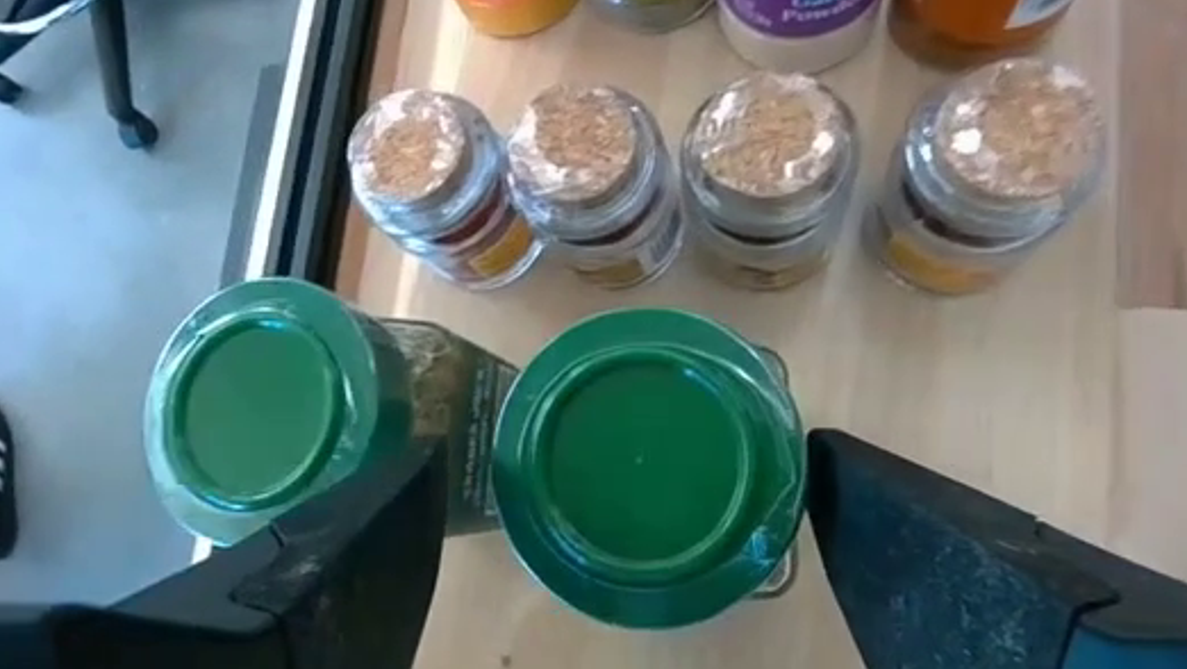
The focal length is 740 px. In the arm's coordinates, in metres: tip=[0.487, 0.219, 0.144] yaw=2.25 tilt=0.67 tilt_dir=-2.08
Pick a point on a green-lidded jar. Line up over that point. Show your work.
Green-lidded jar: pixel (642, 465)
Where the gripper would land: (632, 462)
Offset right in the image ≈ 0.003 m
Offset up in the image ≈ -0.001 m
Image right, in the arm's axes = (cos(yaw), sin(yaw)) = (cos(2.25), sin(2.25)) = (-0.628, 0.778)
Image up, in the arm's axes = (-sin(yaw), cos(yaw)) = (-0.778, -0.628)
Move = offset right · image right + offset up · image up = 0.003 · (-0.628, 0.778) + (-0.001) · (-0.778, -0.628) = (-0.001, 0.003) m
Target = tip + move = (0.487, 0.219) + (-0.001, 0.003) = (0.486, 0.222) m
Length of the move = √((-0.001)² + 0.003²) = 0.003 m
Lined up before the move (within 0.02 m)? 0.003 < 0.02, so yes
